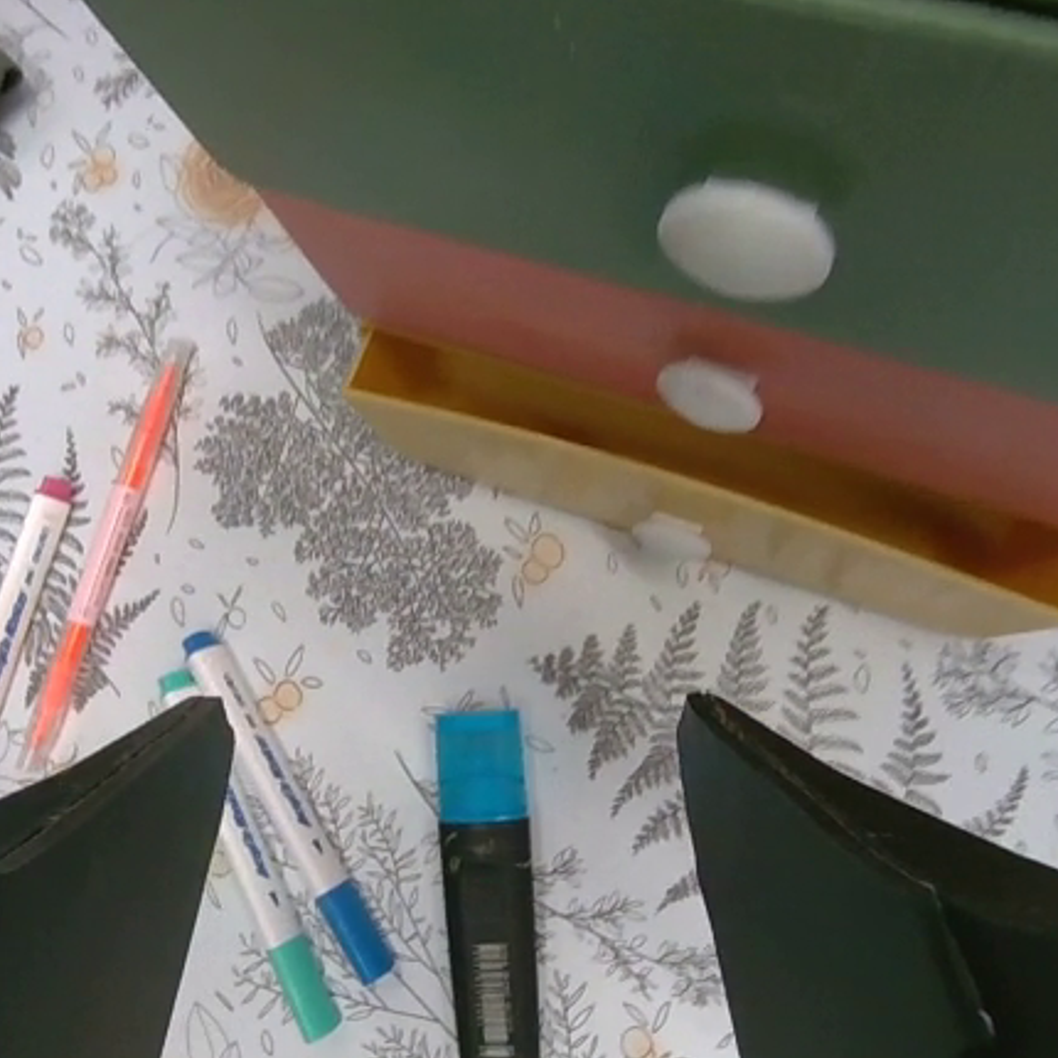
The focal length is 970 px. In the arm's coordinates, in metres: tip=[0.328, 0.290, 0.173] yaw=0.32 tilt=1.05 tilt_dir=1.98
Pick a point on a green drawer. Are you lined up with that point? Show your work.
Green drawer: at (1027, 178)
Where the gripper would land if lowered vertically: (540, 741)
Error right in the picture ≈ 0.070 m
Error up in the picture ≈ 0.053 m
Picture right, in the arm's axes = (cos(yaw), sin(yaw)) = (cos(0.32), sin(0.32)) = (0.949, 0.315)
Picture up, in the arm's axes = (-sin(yaw), cos(yaw)) = (-0.315, 0.949)
Move = error right × picture right + error up × picture up = 0.070 × (0.949, 0.315) + 0.053 × (-0.315, 0.949) = (0.050, 0.072) m
New position = tip + move = (0.328, 0.290) + (0.050, 0.072) = (0.378, 0.362) m
Distance to move = √(0.050² + 0.072²) = 0.088 m
Lined up (within 0.02 m)? 0.088 ≥ 0.02, so no
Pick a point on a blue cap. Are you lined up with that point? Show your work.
Blue cap: at (478, 741)
Where the gripper would land if lowered vertically: (540, 741)
Error right in the picture ≈ -0.017 m
Error up in the picture ≈ -0.001 m
Picture right, in the arm's axes = (cos(yaw), sin(yaw)) = (cos(0.32), sin(0.32)) = (0.949, 0.315)
Picture up, in the arm's axes = (-sin(yaw), cos(yaw)) = (-0.315, 0.949)
Move = error right × picture right + error up × picture up = -0.017 × (0.949, 0.315) + (-0.001) × (-0.315, 0.949) = (-0.016, -0.006) m
New position = tip + move = (0.328, 0.290) + (-0.016, -0.006) = (0.312, 0.284) m
Distance to move = √((-0.016)² + (-0.006)²) = 0.017 m
Lined up (within 0.02 m)? 0.017 < 0.02, so yes
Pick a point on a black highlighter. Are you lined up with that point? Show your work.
Black highlighter: at (485, 823)
Where the gripper would land if lowered vertically: (540, 741)
Error right in the picture ≈ -0.015 m
Error up in the picture ≈ -0.024 m
Picture right, in the arm's axes = (cos(yaw), sin(yaw)) = (cos(0.32), sin(0.32)) = (0.949, 0.315)
Picture up, in the arm's axes = (-sin(yaw), cos(yaw)) = (-0.315, 0.949)
Move = error right × picture right + error up × picture up = -0.015 × (0.949, 0.315) + (-0.024) × (-0.315, 0.949) = (-0.007, -0.028) m
New position = tip + move = (0.328, 0.290) + (-0.007, -0.028) = (0.321, 0.262) m
Distance to move = √((-0.007)² + (-0.028)²) = 0.029 m
Lined up (within 0.02 m)? 0.029 ≥ 0.02, so no
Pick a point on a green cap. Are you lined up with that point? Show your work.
Green cap: at (294, 963)
Where the gripper would land if lowered vertically: (540, 741)
Error right in the picture ≈ -0.076 m
Error up in the picture ≈ -0.067 m
Picture right, in the arm's axes = (cos(yaw), sin(yaw)) = (cos(0.32), sin(0.32)) = (0.949, 0.315)
Picture up, in the arm's axes = (-sin(yaw), cos(yaw)) = (-0.315, 0.949)
Move = error right × picture right + error up × picture up = -0.076 × (0.949, 0.315) + (-0.067) × (-0.315, 0.949) = (-0.051, -0.088) m
New position = tip + move = (0.328, 0.290) + (-0.051, -0.088) = (0.277, 0.202) m
Distance to move = √((-0.051)² + (-0.088)²) = 0.102 m
Lined up (within 0.02 m)? 0.102 ≥ 0.02, so no
